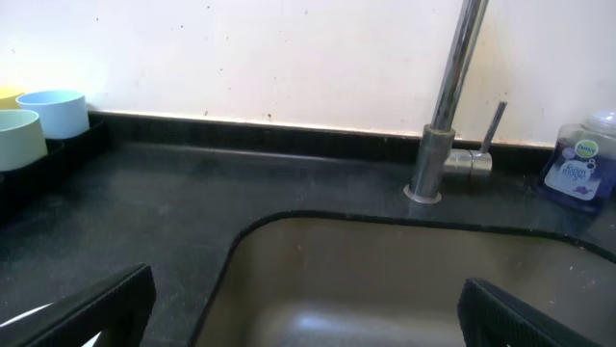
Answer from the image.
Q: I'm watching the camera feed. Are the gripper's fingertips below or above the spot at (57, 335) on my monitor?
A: above
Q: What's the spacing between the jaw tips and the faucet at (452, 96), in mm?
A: 330 mm
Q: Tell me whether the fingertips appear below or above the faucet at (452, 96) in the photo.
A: below
